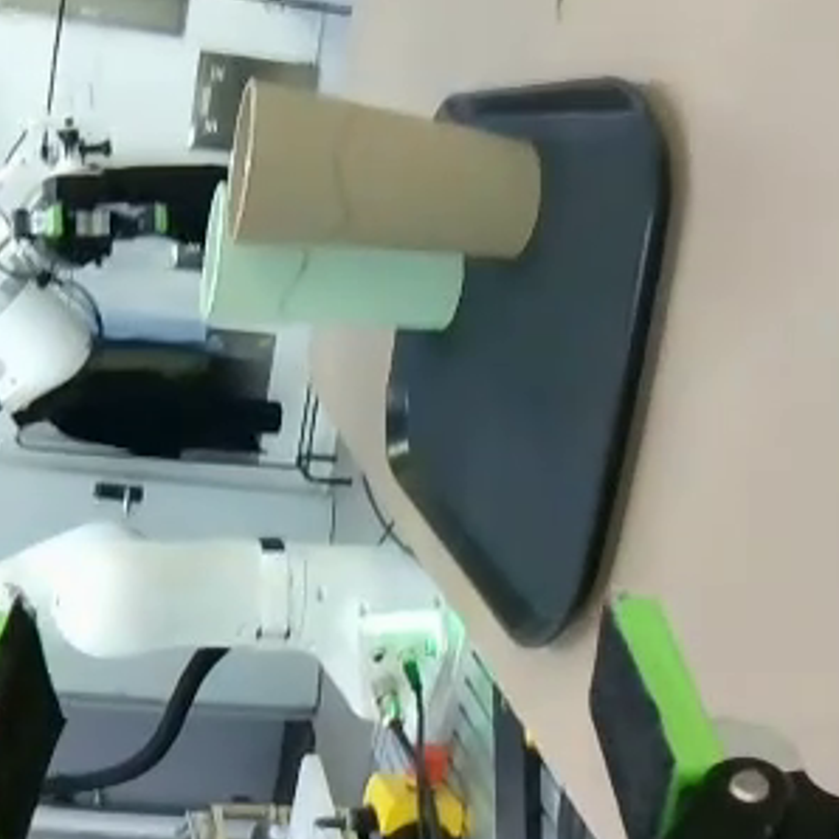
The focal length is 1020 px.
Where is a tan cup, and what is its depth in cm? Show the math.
Position in the image: (330, 170)
Edges: (382, 247), (389, 115)
Apparent size = sqrt((389 - 382)**2 + (247 - 115)**2) = 132 px
Physical size ~ 6.8 cm
Depth = focal length * physical size / apparent size = 1020 * 6.8 / 132 = 52.5 cm
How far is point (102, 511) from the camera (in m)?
4.243
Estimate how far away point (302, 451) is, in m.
4.323
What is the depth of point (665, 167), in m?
0.393
